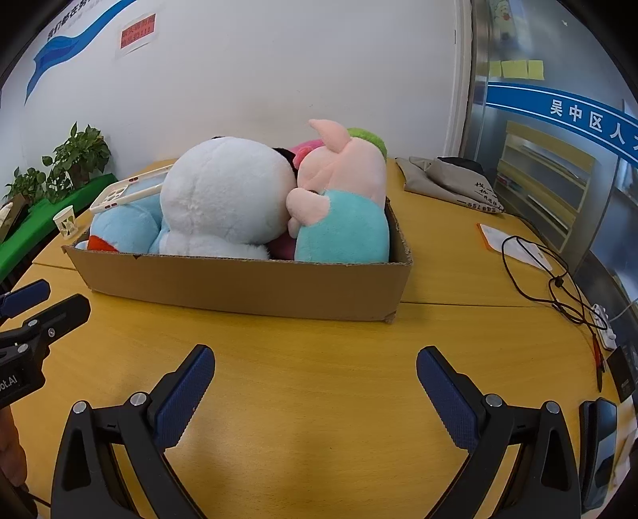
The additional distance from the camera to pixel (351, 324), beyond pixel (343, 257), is 4.7 cm.
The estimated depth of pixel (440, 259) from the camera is 34.8 cm.
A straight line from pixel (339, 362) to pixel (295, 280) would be 8.7 cm long.
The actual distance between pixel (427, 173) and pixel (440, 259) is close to 36.1 cm.
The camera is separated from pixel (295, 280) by 21.1 cm.
